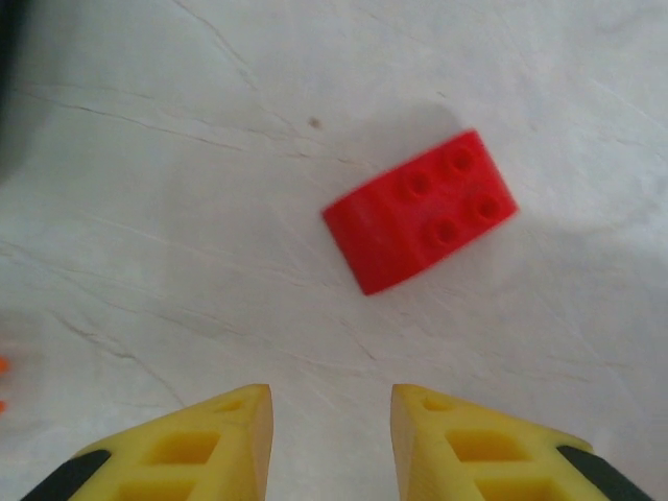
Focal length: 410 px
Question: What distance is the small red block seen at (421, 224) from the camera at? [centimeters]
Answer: 12.3

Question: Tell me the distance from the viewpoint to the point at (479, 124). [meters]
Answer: 0.154

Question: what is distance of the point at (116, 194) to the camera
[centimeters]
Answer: 12.1

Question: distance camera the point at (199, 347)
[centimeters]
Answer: 12.1

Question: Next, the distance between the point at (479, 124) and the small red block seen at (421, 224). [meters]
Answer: 0.058

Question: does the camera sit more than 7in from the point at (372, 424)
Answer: no

